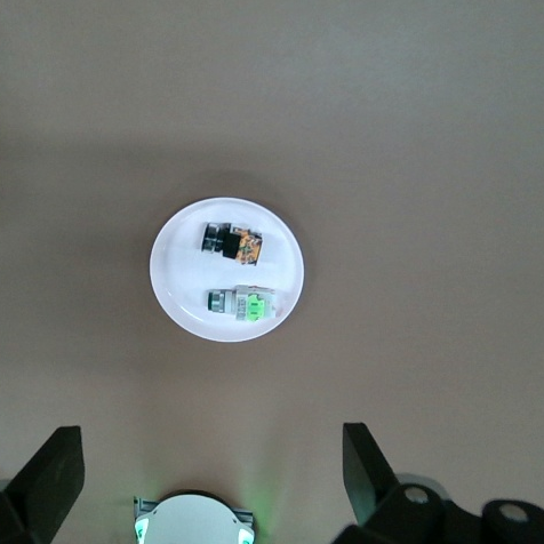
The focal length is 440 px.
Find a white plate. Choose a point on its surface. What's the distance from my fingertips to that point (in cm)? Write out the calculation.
Where the fingertips would meet: at (212, 432), depth ≈ 16.4 cm
White plate: at (184, 272), depth ≈ 54.6 cm
Forward = object depth - fingertip depth = 54.6 - 16.4 = 38.2 cm
Right of the fingertips ≈ -5.9 cm
Down from the fingertips ≈ -5.8 cm
Total distance = √(forward² + right² + down²) = √(38.2² + (-5.9)² + (-5.8)²) = 39.1 cm
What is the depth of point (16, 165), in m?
0.514
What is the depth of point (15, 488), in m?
0.114
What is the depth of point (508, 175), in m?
0.487
